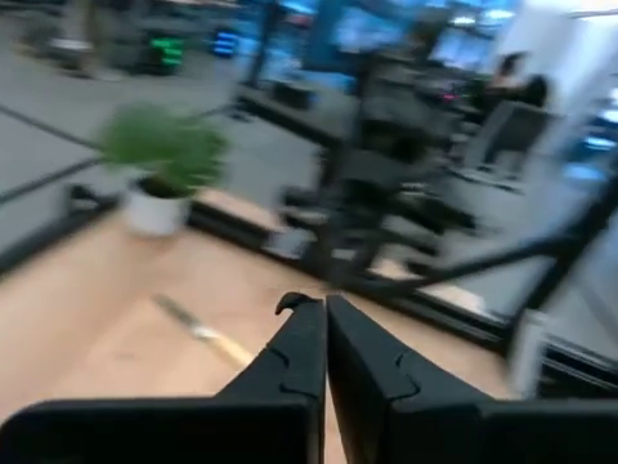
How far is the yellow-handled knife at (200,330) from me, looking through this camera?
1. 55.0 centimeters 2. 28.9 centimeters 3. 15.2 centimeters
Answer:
1.
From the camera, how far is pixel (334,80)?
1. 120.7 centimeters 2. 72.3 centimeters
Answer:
1.
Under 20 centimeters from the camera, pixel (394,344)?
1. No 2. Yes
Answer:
2.
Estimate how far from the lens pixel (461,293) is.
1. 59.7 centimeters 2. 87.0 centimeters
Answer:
2.
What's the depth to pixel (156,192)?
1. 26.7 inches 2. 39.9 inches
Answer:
1.
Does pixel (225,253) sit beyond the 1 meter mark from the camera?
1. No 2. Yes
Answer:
1.
